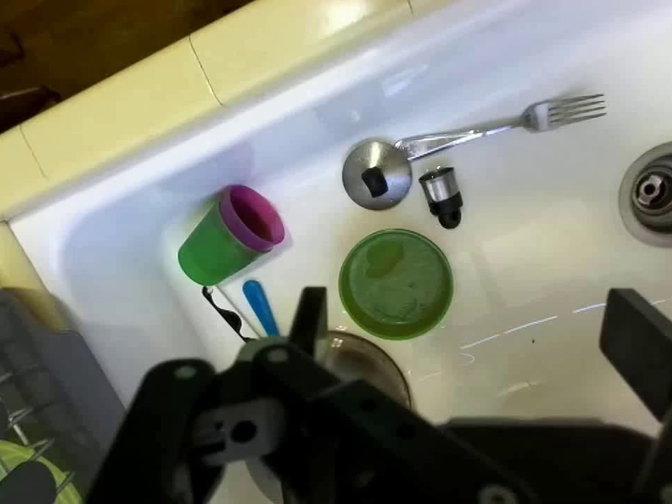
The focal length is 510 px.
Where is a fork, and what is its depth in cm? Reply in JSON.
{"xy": [509, 125], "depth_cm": 52.5}
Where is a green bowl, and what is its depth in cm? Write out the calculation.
Position in the image: (396, 283)
Edges: (339, 284), (453, 284)
Span in the image = 453 − 339 = 114 px
Physical span ≈ 12.1 cm
Distance from the camera = focal length × physical span ÷ span in the image = 510 × 12.1 ÷ 114 = 54.1 cm
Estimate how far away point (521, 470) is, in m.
0.084
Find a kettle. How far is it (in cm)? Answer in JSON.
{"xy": [374, 364], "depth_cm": 55.7}
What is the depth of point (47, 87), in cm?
134.1
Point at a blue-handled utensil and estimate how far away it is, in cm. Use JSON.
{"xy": [260, 306], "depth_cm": 60.3}
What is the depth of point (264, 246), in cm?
53.8
